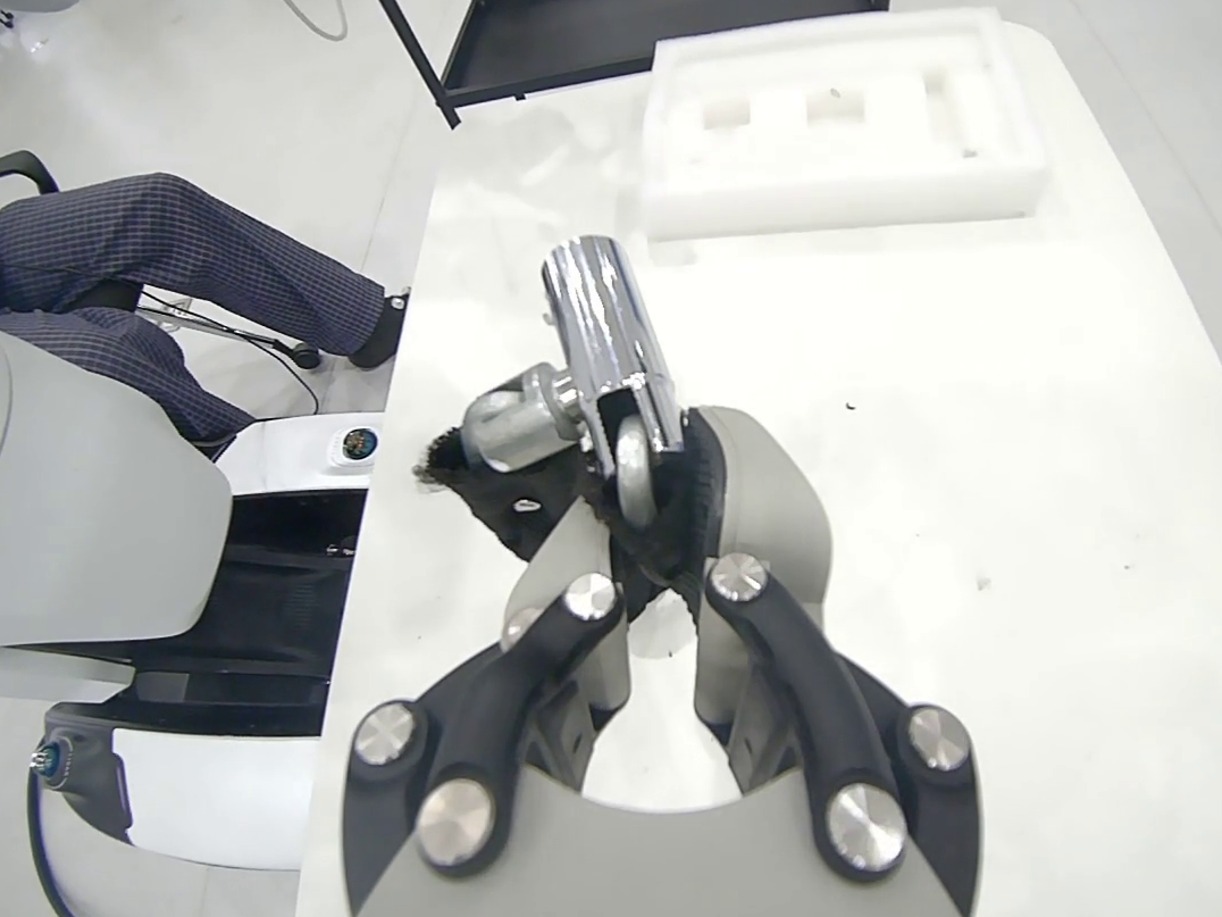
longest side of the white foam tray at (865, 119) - 300 millimeters
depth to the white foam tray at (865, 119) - 420 millimeters
